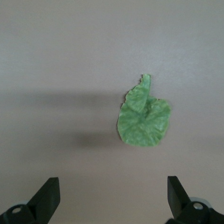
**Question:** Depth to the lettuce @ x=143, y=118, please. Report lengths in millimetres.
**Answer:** It's about 389 millimetres away.

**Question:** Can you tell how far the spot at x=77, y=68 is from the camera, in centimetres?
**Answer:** 38.5 centimetres or so.

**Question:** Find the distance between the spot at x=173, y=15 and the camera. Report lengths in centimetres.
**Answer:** 34.9 centimetres from the camera.

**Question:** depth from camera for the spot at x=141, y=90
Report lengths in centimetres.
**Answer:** 37.7 centimetres or so.

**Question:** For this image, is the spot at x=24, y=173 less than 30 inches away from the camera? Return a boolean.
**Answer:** True

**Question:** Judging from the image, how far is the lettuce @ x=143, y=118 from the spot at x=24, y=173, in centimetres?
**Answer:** ~30.3 centimetres

